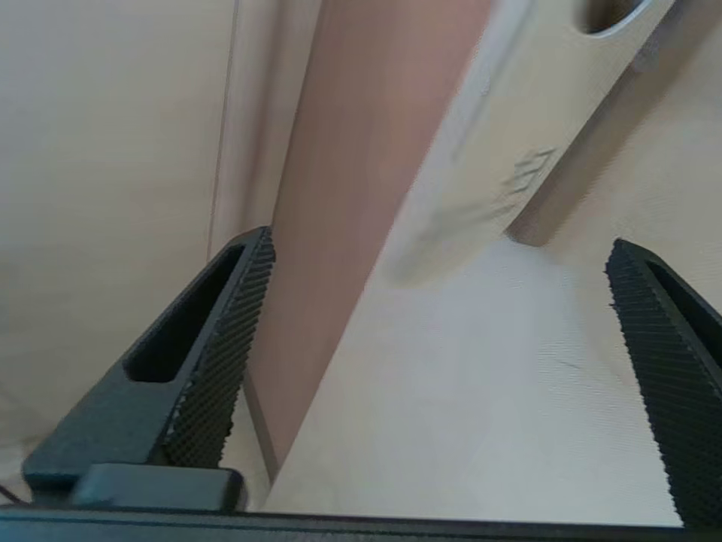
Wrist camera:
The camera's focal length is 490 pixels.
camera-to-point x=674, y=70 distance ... 18.2 centimetres.
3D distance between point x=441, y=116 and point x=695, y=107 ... 23.9 centimetres.
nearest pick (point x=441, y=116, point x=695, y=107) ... Point x=695, y=107.
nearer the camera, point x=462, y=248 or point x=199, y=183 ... Point x=462, y=248.
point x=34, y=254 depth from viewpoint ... 60.4 centimetres.
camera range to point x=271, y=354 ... 88.4 centimetres.
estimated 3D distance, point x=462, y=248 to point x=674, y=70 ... 16.0 centimetres.
